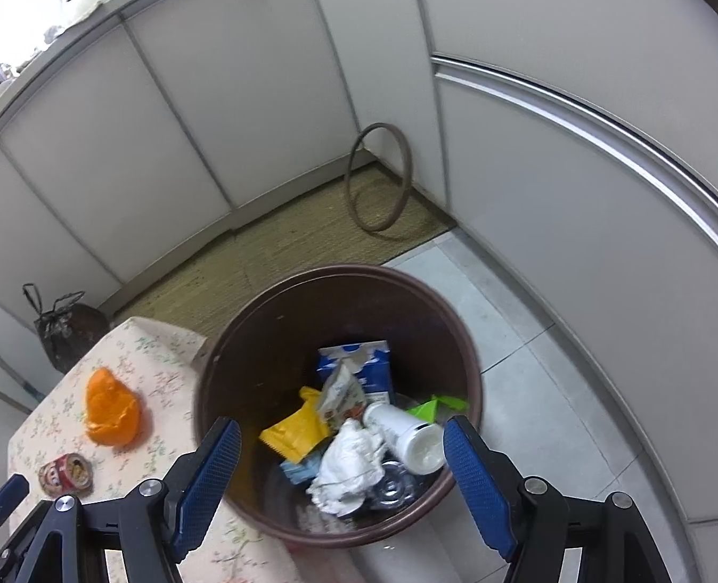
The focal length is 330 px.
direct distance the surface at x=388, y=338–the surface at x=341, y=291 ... 9 cm
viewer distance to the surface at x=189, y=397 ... 31 cm
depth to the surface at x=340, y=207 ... 87 cm
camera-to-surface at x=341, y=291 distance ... 35 cm
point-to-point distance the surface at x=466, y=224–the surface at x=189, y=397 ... 55 cm
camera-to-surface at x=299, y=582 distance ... 19 cm
